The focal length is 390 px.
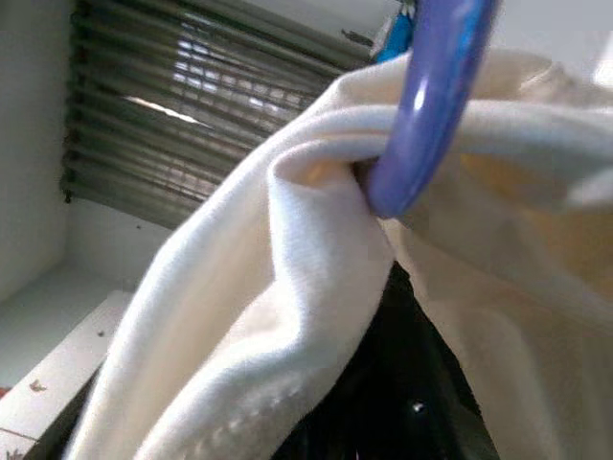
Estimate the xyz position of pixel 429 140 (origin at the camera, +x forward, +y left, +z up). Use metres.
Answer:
(0.060, -0.019, 0.013)

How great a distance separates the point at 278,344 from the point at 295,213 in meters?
0.02

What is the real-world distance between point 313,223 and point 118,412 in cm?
4.9

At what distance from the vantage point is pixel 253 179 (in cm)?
6.5

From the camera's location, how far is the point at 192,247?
0.220ft

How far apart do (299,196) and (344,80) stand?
1.15 inches

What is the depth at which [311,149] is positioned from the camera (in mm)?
62

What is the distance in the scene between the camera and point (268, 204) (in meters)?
0.07

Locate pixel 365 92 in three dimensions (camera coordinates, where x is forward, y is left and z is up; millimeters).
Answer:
(72, -11, 25)

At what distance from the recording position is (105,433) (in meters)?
0.07

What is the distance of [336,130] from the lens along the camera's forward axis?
63 millimetres

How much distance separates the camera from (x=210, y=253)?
6.7 cm

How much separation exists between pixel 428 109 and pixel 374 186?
0.01 meters

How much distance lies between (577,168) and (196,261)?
2.61 inches

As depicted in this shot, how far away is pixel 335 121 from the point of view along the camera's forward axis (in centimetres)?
6.3

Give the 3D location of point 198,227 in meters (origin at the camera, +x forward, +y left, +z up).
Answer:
(0.067, 0.019, 0.000)

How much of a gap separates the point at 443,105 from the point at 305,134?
22 millimetres

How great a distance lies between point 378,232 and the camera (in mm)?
64
